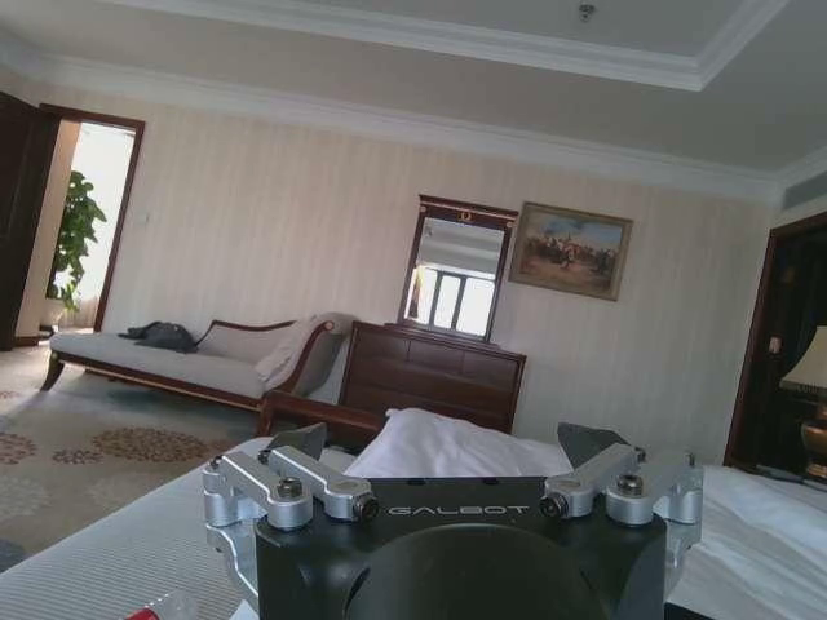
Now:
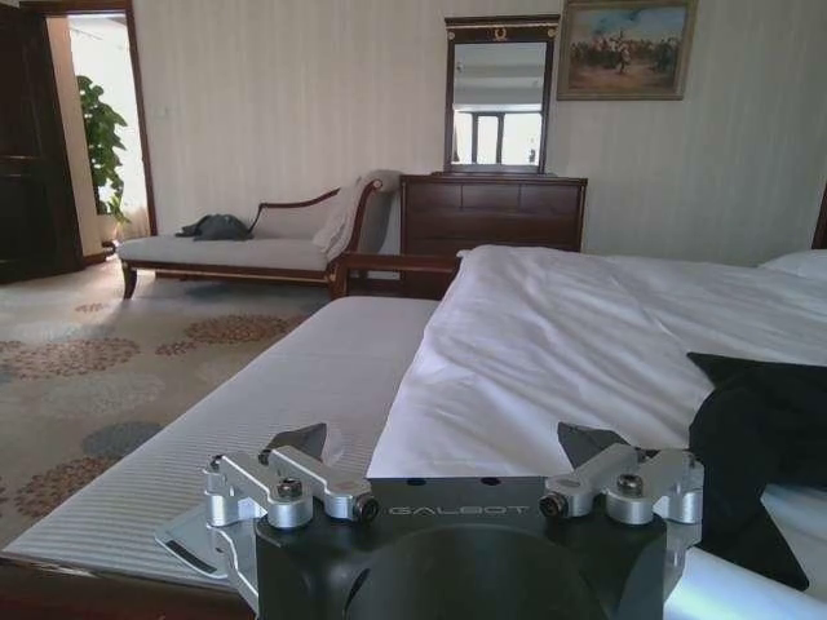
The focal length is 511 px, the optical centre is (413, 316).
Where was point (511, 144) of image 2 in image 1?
[462, 310]
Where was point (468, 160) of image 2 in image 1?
[426, 314]
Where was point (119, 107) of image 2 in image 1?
[103, 205]
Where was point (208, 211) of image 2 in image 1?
[159, 317]
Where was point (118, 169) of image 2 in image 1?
[82, 259]
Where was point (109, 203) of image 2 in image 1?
[62, 288]
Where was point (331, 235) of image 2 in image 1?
[275, 365]
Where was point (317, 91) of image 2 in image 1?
[293, 230]
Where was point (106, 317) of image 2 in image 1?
[12, 407]
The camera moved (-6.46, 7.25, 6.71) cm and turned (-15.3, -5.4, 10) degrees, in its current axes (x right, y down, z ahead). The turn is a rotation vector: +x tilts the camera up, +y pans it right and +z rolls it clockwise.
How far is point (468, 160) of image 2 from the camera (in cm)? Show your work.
In image 1: (426, 314)
Lens distortion: small
Without the rotation = (426, 314) rotated by (15.3, 5.4, -10) degrees = (463, 167)
Parallax in y = 167 - 160 = 7 px, too small to triangulate
Depth by eye ≈ 349.7 cm
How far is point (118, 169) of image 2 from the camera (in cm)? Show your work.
In image 1: (82, 259)
Lens distortion: small
Without the rotation = (82, 259) rotated by (15.3, 5.4, -10) degrees = (115, 177)
Parallax in y = 177 - 169 = 8 px, too small to triangulate
Depth by eye ≈ 462.2 cm
